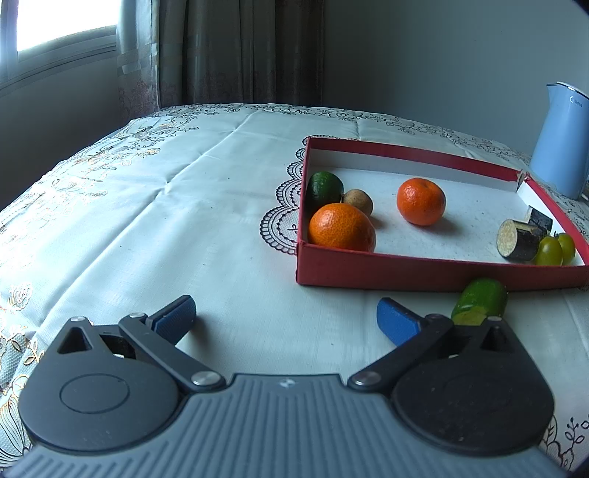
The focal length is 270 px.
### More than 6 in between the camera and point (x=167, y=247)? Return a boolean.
true

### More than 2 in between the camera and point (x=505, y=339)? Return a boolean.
true

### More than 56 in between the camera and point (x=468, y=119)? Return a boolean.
false

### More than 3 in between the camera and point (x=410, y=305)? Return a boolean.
true

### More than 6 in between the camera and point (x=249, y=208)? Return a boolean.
true

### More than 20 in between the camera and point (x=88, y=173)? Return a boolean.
false

